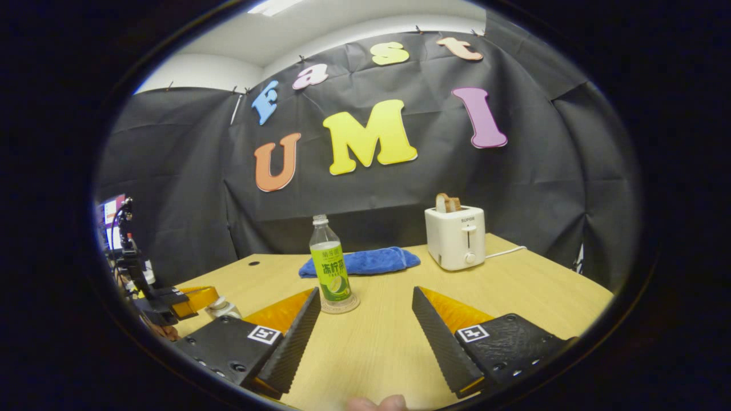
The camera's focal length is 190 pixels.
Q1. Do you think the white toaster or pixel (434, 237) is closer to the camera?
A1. The white toaster

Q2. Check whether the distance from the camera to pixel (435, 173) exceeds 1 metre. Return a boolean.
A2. False

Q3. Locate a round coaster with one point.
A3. (341, 309)

